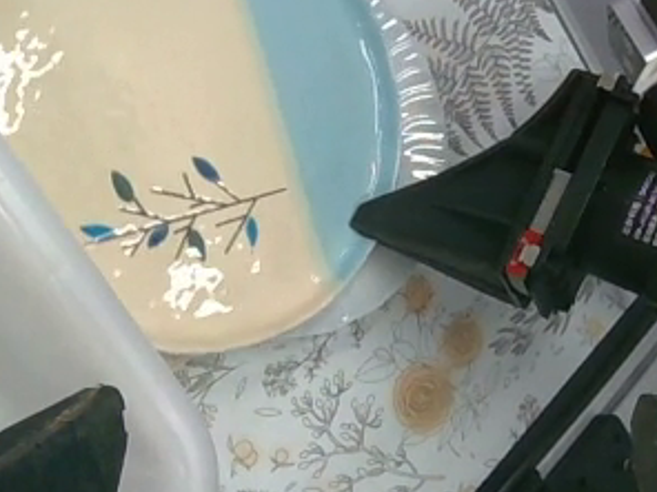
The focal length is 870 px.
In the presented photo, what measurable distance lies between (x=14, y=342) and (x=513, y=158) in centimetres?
21.7

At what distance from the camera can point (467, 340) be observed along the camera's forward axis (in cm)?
48.6

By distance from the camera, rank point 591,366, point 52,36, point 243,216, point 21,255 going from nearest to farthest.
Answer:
point 21,255 < point 52,36 < point 243,216 < point 591,366

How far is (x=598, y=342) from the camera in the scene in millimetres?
537

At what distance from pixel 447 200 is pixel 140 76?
141mm

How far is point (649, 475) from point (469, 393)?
0.352 metres

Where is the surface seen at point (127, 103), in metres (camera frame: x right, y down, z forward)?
(-0.080, -0.057, 0.360)

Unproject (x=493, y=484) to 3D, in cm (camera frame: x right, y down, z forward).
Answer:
(9.5, 13.6, 48.4)

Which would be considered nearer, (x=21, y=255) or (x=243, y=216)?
(x=21, y=255)

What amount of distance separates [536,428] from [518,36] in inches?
9.30

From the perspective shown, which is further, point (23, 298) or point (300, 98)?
point (300, 98)

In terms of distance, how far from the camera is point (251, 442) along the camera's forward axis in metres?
0.417

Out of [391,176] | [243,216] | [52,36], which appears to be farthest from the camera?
[391,176]

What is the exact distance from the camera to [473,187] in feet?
1.276

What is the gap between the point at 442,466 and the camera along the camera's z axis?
47.0cm

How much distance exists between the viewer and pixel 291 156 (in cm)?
39.3

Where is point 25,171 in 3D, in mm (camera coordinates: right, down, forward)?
(-88, -21, 262)

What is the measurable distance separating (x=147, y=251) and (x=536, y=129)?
0.173 m

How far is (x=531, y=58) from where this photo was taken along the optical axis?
53.3 centimetres

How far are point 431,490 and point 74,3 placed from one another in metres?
0.297

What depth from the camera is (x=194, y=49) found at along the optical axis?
0.377 meters

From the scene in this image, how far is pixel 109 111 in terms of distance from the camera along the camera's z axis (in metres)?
0.356

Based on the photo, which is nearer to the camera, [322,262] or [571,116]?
[571,116]
